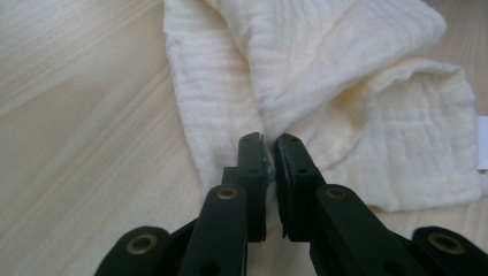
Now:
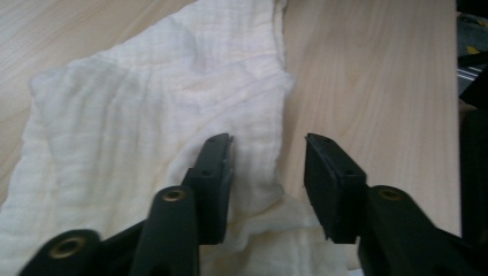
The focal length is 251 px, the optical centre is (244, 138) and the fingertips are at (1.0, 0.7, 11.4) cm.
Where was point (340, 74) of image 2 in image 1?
[480, 42]
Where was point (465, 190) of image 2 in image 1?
out of view
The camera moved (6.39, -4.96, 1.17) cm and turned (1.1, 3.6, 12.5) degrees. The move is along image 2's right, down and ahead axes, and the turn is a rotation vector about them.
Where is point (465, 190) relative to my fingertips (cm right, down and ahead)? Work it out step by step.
Same point in image 1: out of view, so can't triangulate
Depth ≈ 19.7 cm
Right of the camera ≈ 17.6 cm
Down from the camera ≈ 4.1 cm
From the fingertips = (right, down, depth) - fingertips = (17.6, 4.1, 19.7) - (1.0, 0.7, 11.4) = (16.6, 3.4, 8.3) cm
Would closing now pinch that exact spot? no
